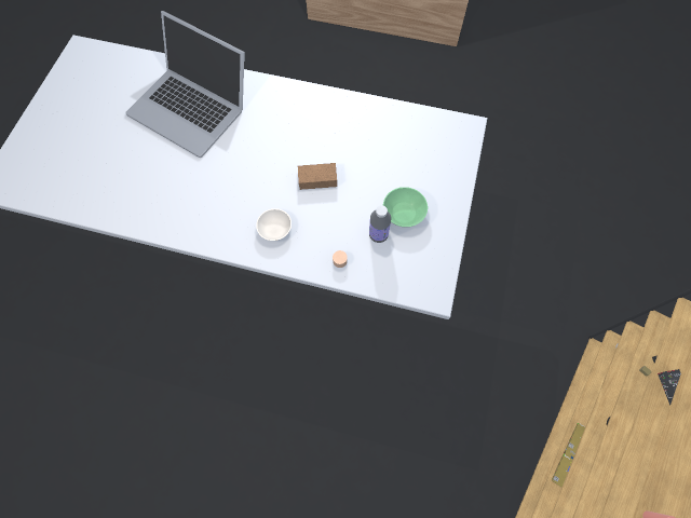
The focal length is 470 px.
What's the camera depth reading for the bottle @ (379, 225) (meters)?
It's 1.27 m away.
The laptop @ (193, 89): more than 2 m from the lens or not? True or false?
False
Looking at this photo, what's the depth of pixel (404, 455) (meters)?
About 1.80 m from the camera.
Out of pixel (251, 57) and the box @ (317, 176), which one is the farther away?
Pixel (251, 57), I'd say.
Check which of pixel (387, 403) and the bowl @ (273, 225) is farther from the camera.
It's pixel (387, 403).
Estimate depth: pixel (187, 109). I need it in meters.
I'd say 1.54 m.
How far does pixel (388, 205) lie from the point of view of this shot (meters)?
About 1.39 m.
